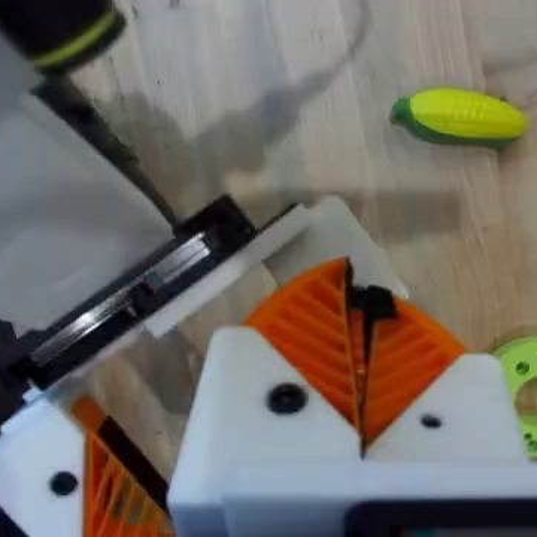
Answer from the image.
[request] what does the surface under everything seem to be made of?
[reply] it looks like light-coloured wood, or something with a wood-grain finish.
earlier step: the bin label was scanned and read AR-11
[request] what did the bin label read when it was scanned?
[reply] AR-11
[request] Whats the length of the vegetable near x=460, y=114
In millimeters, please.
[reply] 93
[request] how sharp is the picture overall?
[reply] it's a bit soft and blurry, without much fine detail.
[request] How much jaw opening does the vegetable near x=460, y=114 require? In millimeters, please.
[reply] 36
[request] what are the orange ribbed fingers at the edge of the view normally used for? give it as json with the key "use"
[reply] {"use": "gripping and picking up objects"}
